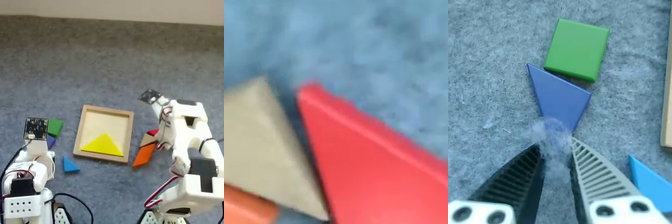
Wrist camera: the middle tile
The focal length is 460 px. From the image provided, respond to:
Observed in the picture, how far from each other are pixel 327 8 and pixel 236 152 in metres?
0.035

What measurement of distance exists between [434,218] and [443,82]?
3.0cm

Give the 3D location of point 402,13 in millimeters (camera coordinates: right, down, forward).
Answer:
(13, -19, 92)

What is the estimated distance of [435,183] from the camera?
0.095 meters

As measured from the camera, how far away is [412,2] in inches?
3.57

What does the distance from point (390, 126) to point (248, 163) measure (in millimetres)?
32

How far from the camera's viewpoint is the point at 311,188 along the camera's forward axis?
10.1cm

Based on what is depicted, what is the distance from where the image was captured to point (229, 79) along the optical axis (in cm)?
10.2

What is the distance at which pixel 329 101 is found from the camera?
93 mm

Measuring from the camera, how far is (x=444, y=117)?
0.319 feet

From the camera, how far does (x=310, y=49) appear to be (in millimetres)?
97

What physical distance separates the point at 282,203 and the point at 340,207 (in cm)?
1.3

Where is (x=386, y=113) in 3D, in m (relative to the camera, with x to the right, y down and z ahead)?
(0.011, 0.000, 0.099)

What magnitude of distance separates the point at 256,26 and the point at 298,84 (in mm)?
14

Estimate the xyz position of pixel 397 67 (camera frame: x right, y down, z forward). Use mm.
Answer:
(13, -9, 95)

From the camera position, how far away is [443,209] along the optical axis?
0.097m

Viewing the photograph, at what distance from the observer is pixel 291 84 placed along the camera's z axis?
10.0 cm
